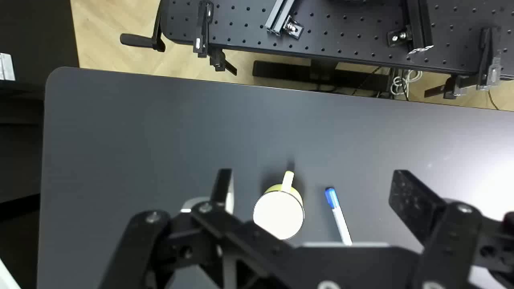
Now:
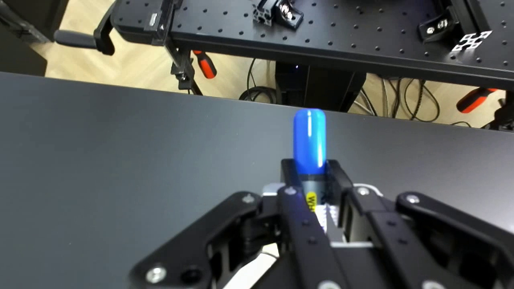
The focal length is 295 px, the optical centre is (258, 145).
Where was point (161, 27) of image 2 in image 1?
[203, 46]
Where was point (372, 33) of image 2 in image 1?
[354, 40]
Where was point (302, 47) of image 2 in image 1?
[303, 53]
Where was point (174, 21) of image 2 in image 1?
[210, 33]
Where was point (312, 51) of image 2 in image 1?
[310, 55]
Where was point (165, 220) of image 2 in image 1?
[223, 167]
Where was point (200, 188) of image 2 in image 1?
[241, 148]
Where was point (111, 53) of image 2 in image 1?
[163, 50]
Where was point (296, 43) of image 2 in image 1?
[299, 50]
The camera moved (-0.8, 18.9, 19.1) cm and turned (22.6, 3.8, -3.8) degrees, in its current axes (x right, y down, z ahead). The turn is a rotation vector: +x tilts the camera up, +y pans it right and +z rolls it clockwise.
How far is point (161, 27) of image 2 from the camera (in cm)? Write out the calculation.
Same point in image 1: (203, 46)
Lens distortion: small
Corrected for the turn = (203, 46) rotated by (-22.6, -3.8, 3.8) degrees = (188, 161)
Parallax in y = 161 − 27 = 134 px
Pixels from centre = 161 − 145 = 16 px
Depth = (focal length × move down − pixels from centre × move ahead) / parallax = (295 × 18.9 − 16 × 19.1) / 134 = (5575.5 − 305.6) / 134 = 5269.9 / 134 = 39.3 cm
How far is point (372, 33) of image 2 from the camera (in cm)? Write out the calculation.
Same point in image 1: (354, 40)
Lens distortion: small
Corrected for the turn = (354, 40) rotated by (-22.6, -3.8, 3.8) degrees = (331, 167)
Parallax in y = 167 − 33 = 134 px
Pixels from centre = 167 − 145 = 22 px
Depth = (focal length × move down − pixels from centre × move ahead) / parallax = (295 × 18.9 − 22 × 19.1) / 134 = (5575.5 − 420.2) / 134 = 5155.3 / 134 = 38.5 cm
